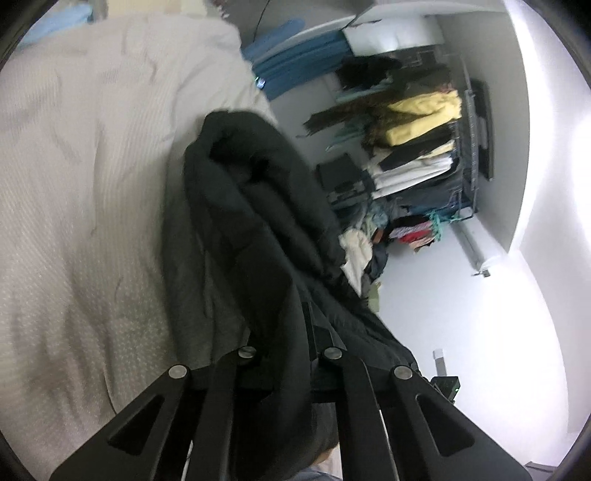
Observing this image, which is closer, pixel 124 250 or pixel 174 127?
pixel 124 250

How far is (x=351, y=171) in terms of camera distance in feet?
7.16

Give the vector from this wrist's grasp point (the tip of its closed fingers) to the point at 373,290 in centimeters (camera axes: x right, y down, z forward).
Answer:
(80.8, 38.0, 196.9)

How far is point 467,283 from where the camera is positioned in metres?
1.79

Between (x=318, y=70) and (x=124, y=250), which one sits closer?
(x=124, y=250)

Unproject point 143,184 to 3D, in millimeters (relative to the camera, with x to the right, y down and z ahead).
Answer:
(-173, -74, 220)

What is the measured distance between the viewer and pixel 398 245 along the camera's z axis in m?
2.47

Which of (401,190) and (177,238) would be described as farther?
(401,190)

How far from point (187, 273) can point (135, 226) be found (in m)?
0.08

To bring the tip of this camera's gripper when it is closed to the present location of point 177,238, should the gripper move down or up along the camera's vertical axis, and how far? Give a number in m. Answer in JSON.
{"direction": "up", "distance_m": 0.047}

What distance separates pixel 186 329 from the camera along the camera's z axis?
0.22 m

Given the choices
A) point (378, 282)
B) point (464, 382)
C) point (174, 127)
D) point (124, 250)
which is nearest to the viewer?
point (124, 250)

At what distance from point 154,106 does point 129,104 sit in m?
0.05

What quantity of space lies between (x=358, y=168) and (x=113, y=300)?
2.34 m

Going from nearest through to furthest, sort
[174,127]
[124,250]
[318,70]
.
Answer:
[124,250], [174,127], [318,70]

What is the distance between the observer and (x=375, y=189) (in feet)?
5.44

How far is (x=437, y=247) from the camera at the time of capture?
7.124ft

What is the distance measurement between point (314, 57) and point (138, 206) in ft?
7.14

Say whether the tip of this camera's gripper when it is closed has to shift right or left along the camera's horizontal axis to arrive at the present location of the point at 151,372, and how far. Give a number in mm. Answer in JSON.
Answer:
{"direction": "left", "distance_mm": 135}

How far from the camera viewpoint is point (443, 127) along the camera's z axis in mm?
1219

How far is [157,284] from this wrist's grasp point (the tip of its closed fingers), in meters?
0.16

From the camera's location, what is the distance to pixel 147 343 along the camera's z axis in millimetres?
173

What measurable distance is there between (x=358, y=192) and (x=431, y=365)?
177.6 centimetres

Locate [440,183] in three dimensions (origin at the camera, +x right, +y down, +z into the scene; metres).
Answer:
(1.303, -0.556, 1.608)

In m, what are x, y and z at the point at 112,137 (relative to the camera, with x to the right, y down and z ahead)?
(-0.208, -0.129, 0.181)

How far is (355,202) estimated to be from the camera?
221.8 centimetres

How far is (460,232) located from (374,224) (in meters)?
1.09
